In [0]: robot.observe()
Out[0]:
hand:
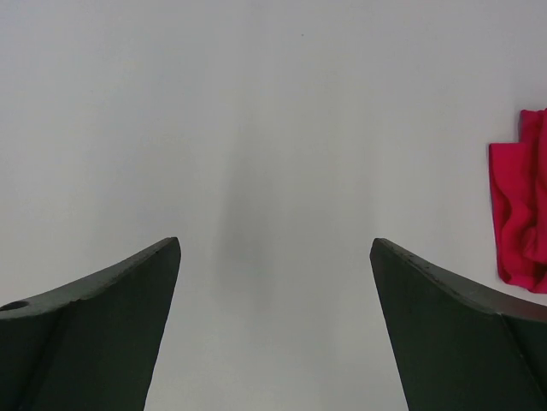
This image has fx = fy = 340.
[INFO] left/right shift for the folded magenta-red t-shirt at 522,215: right by 25.2 cm
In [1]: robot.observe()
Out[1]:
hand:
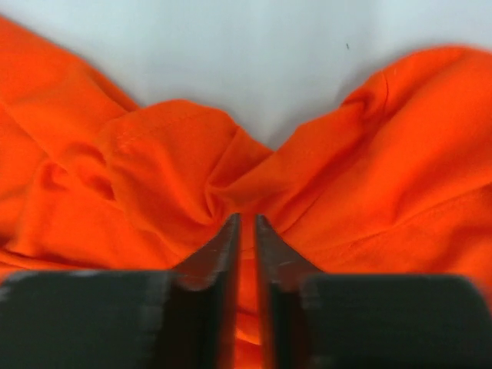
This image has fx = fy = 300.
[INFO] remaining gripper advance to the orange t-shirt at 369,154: 4.1 cm
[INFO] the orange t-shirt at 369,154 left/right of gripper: right
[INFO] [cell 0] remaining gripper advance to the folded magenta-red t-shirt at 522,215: 12.6 cm
